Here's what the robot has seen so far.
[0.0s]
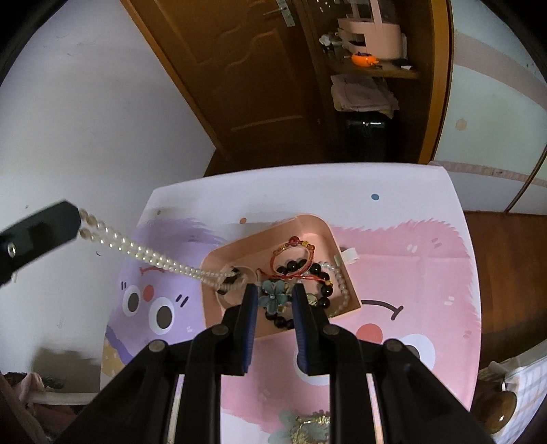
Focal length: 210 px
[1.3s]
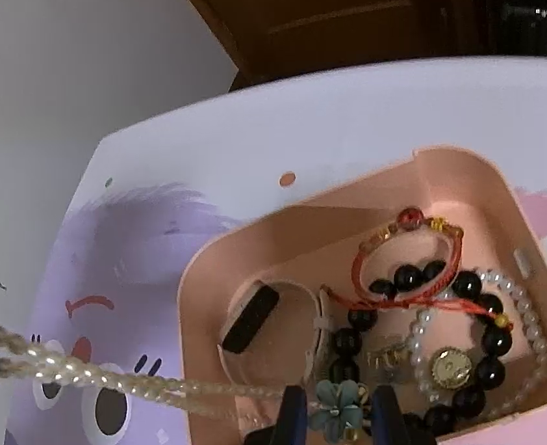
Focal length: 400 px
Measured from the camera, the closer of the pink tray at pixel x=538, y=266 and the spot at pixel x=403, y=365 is the pink tray at pixel x=538, y=266.
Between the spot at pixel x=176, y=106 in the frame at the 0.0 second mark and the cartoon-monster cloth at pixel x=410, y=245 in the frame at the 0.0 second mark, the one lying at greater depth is the spot at pixel x=176, y=106 in the frame at the 0.0 second mark.
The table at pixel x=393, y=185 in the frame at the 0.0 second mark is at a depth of 288 millimetres.
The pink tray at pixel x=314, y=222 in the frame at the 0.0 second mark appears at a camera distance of 259 millimetres.
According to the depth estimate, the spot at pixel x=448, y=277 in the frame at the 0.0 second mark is 201 millimetres from the camera.
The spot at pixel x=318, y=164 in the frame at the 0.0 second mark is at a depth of 347 millimetres.
